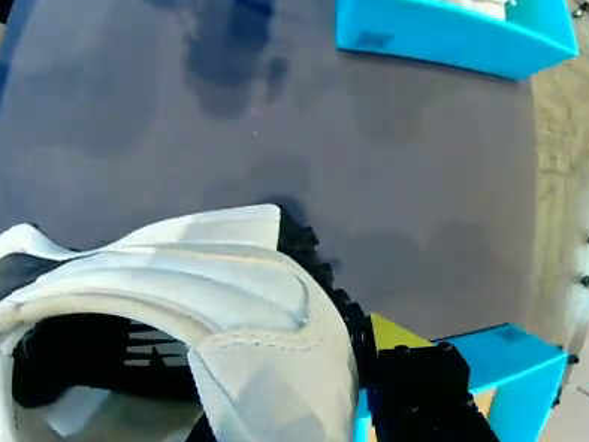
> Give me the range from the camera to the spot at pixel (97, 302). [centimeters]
Depth: 8.2cm.
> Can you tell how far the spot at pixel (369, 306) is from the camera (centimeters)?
The spot at pixel (369, 306) sits about 39.7cm away.
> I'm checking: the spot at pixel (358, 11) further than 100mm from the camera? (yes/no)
yes
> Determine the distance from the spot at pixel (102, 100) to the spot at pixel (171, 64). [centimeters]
Around 11.1cm, point to point.
